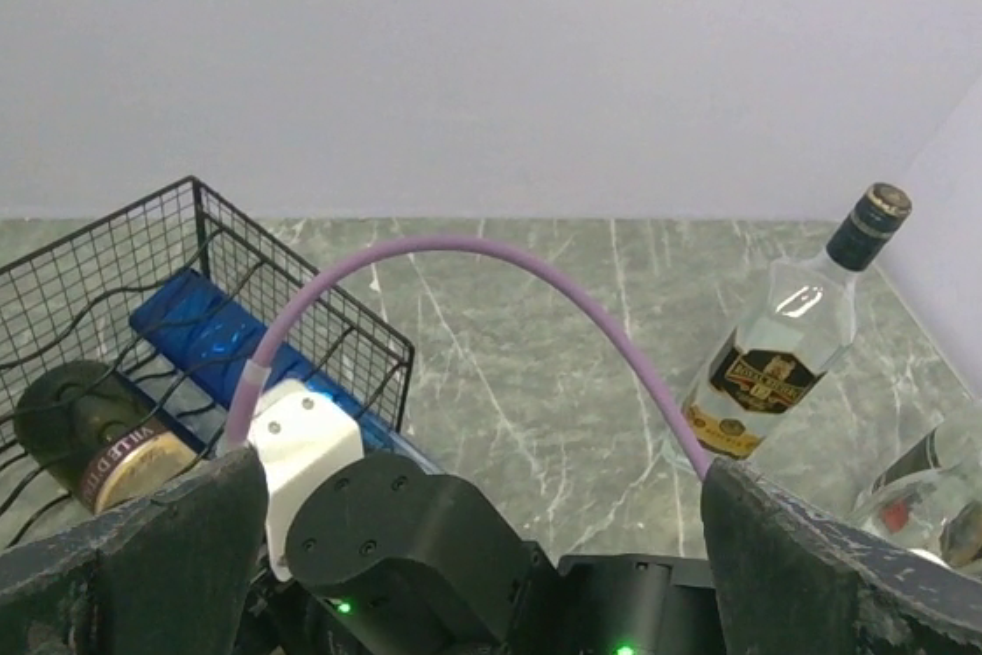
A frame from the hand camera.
1. As the camera sees it, on which side, left or right, is the dark green wine bottle at pixel x=90, y=431 free to be touched without a sideways swipe also catching the black cap at pixel x=883, y=209?
left
2. If the black cap at pixel x=883, y=209 were pushed straight toward the dark green wine bottle at pixel x=90, y=431, which way would it move from the camera's view, right or left?
left
